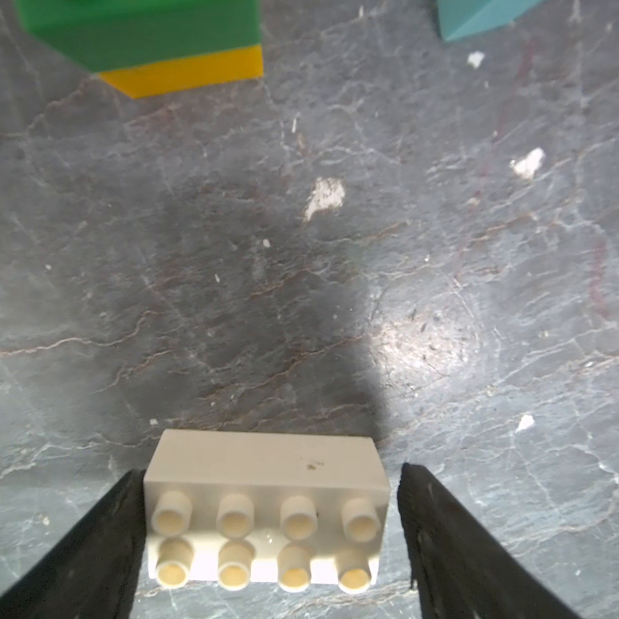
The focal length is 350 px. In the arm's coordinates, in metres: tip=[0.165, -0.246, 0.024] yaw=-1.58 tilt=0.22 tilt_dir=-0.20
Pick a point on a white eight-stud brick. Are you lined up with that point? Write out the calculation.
White eight-stud brick: pixel (267, 514)
Going straight down, the gripper lands at: (276, 492)
Gap right in the image ~ -0.002 m
Gap up in the image ~ 0.002 m
Image right, in the arm's axes = (cos(yaw), sin(yaw)) = (cos(-1.58), sin(-1.58)) = (-0.009, -1.000)
Image up, in the arm's axes = (-sin(yaw), cos(yaw)) = (1.000, -0.009)
Move = gap right * image right + gap up * image up = -0.002 * (-0.009, -1.000) + 0.002 * (1.000, -0.009) = (0.002, 0.002) m
Goal = tip + move = (0.165, -0.246) + (0.002, 0.002) = (0.167, -0.244) m
Distance to move = sqrt(0.002**2 + 0.002**2) = 0.003 m
Lined up (within 0.02 m)? 0.003 < 0.02, so yes
